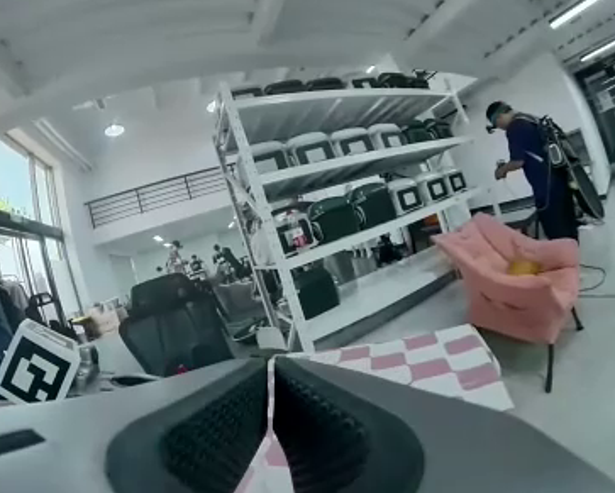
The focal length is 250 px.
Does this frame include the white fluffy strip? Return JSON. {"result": false}
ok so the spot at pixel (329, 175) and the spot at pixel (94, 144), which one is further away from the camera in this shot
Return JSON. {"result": "spot at pixel (94, 144)"}
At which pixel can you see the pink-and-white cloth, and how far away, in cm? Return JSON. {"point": [436, 360], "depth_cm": 54}
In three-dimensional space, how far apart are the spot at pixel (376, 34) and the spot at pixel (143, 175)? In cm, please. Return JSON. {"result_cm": 640}
